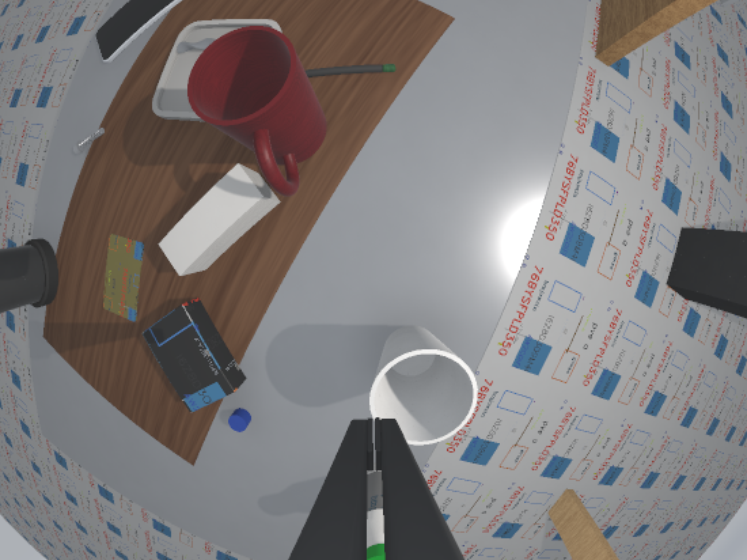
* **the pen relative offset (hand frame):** left: 17 mm, then up: 210 mm, then forward: 175 mm
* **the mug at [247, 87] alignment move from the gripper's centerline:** left: 92 mm, then up: 180 mm
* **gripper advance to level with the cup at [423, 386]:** 154 mm
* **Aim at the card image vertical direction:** up
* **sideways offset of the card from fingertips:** left: 262 mm
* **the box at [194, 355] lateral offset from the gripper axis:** left: 157 mm
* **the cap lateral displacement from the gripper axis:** left: 129 mm
